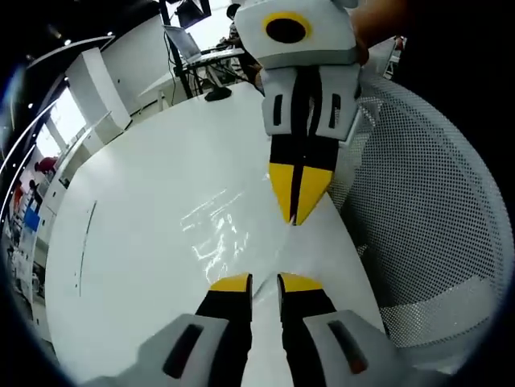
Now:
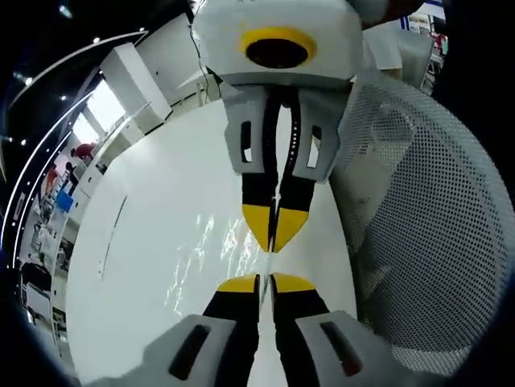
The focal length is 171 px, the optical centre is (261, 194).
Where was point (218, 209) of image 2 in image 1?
[198, 201]
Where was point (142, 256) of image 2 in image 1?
[119, 263]
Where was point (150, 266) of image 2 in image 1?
[129, 272]
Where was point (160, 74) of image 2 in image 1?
[122, 82]
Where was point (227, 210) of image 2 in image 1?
[208, 202]
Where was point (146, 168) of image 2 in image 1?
[114, 173]
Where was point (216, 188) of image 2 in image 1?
[192, 182]
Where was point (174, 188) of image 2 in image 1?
[146, 187]
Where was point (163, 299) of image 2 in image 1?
[150, 307]
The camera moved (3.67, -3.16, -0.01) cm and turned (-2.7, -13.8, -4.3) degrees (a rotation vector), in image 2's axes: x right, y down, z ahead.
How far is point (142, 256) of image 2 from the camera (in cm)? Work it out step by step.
Match in image 1: (119, 263)
Lens distortion: too large to triangulate
Depth ≈ 27.3 cm
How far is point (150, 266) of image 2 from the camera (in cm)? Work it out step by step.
Match in image 1: (129, 272)
Lens distortion: too large to triangulate
Depth ≈ 25.5 cm
